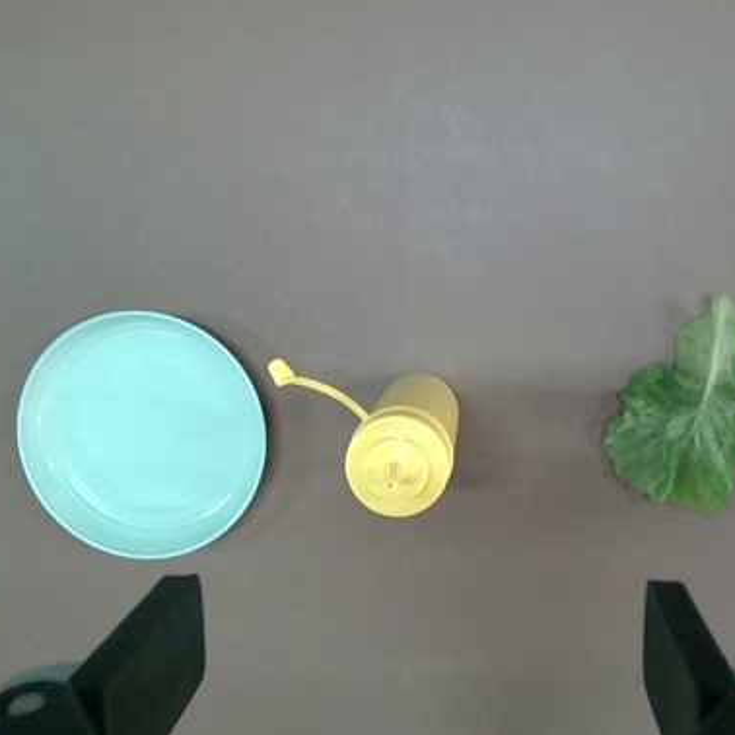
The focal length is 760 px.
Input: Turned a quarter turn counterclockwise, would the green lettuce leaf sit above the yellow squeeze bottle @ (401, 454) in the picture?
Output: Yes.
Input: To approach the green lettuce leaf from the side away from the yellow squeeze bottle @ (401, 454), do I come in from the left or right, in the camera view?
Output: Right.
